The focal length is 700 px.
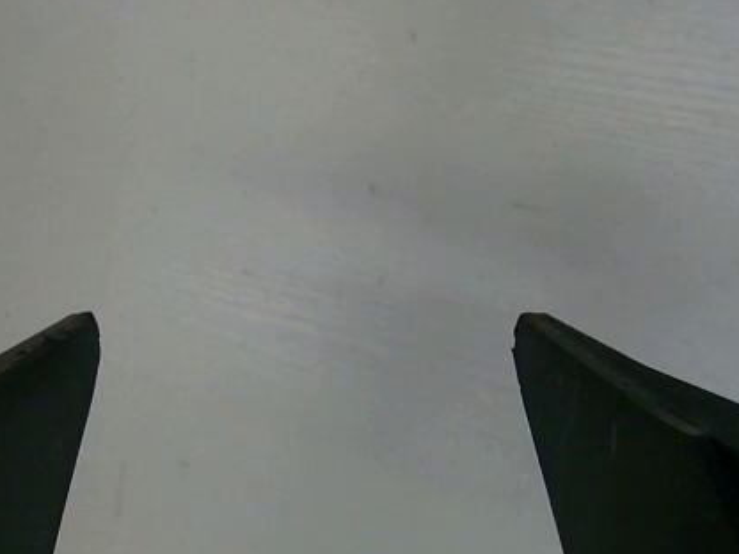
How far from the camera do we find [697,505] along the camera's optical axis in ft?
0.282

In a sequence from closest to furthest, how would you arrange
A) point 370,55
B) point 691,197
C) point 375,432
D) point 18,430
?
point 18,430 < point 691,197 < point 370,55 < point 375,432

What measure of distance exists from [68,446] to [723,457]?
109 mm

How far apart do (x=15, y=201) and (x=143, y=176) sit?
8.3 cm

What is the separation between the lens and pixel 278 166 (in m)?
0.306

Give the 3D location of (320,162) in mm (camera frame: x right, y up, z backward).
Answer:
(-21, 50, -300)

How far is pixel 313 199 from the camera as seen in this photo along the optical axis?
303 mm

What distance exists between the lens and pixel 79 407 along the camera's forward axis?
13.6 centimetres

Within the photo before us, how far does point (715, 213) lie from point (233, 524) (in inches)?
9.79

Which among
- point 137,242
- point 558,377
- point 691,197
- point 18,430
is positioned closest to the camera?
point 18,430

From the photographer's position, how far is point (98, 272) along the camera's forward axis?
1.125 ft

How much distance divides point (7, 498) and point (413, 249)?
207mm

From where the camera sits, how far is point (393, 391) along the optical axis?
304 millimetres

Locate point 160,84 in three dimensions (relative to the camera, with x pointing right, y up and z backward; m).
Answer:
(-0.099, 0.091, -0.318)

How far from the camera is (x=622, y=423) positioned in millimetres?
104

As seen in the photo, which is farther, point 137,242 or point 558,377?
point 137,242

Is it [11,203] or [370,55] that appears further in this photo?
[11,203]

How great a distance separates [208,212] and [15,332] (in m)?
0.139

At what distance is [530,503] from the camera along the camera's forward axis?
292 millimetres

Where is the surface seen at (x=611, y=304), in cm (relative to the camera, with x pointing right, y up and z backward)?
(9.1, -1.0, -27.2)

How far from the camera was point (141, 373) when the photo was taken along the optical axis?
343 millimetres

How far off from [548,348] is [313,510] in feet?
0.719

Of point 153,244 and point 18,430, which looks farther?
point 153,244
